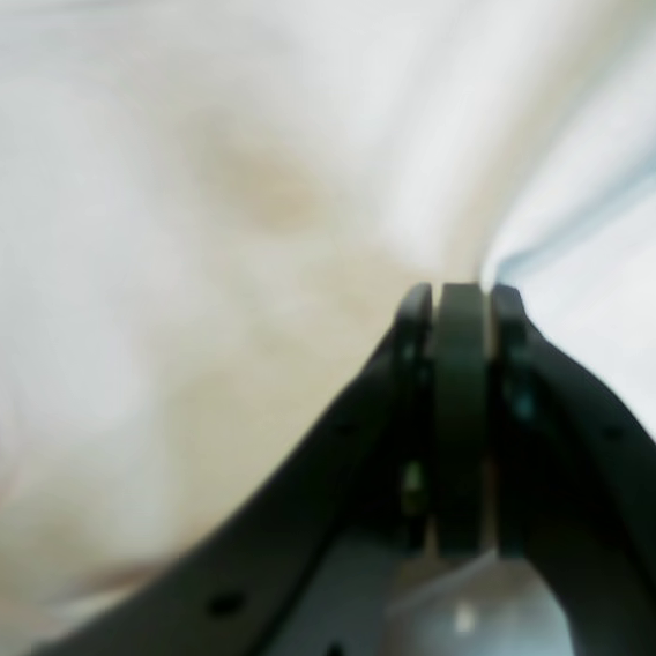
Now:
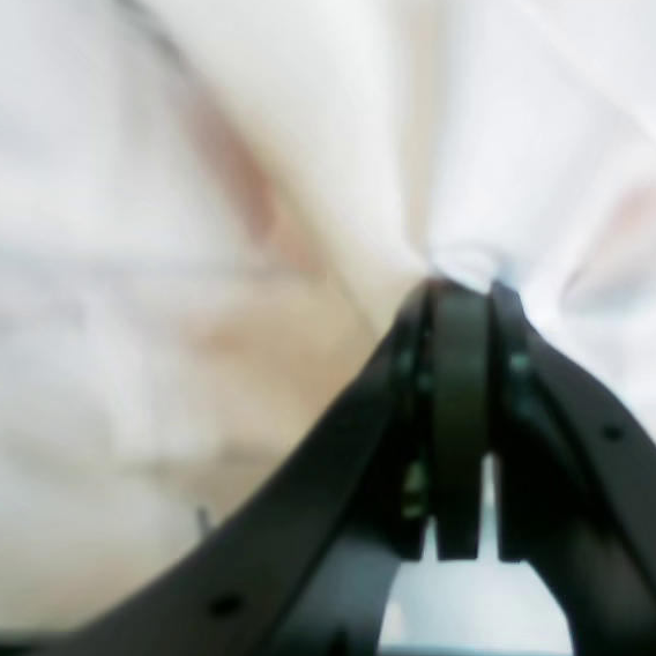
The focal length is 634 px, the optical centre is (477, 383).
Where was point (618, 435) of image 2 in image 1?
on the gripper
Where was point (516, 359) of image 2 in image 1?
on the gripper
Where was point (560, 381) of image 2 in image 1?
on the gripper
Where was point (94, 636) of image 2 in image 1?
on the gripper
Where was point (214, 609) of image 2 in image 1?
on the gripper
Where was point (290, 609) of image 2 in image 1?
on the gripper
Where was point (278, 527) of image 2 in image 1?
on the gripper
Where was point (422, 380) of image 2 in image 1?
on the gripper
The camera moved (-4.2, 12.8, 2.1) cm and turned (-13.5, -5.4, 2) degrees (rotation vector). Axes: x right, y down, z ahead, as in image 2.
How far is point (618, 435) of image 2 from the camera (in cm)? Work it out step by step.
In image 1: it moves with the camera, so can't triangulate
Depth ≈ 8.5 cm
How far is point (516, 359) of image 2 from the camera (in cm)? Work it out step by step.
In image 1: it moves with the camera, so can't triangulate
Depth ≈ 9.7 cm
